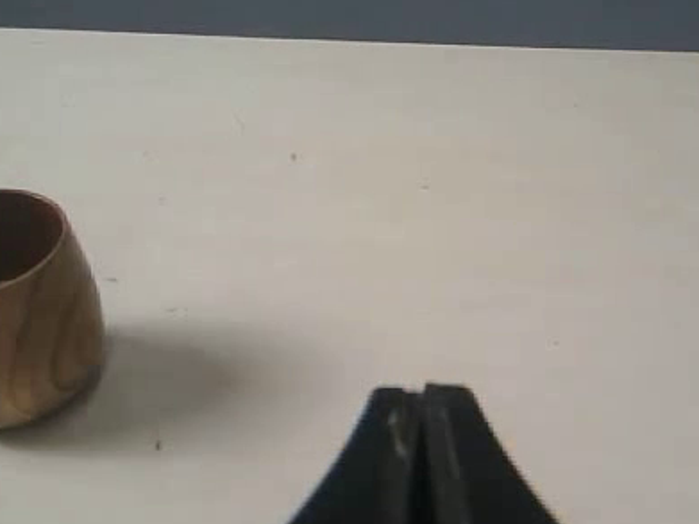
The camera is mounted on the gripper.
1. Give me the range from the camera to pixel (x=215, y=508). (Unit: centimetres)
About 33.9 cm
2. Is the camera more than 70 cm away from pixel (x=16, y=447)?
No
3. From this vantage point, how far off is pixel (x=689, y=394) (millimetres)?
About 378 mm
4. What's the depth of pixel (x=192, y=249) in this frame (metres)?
About 0.466 m
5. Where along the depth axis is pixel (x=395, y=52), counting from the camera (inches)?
About 25.9 in
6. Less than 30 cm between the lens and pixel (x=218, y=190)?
No
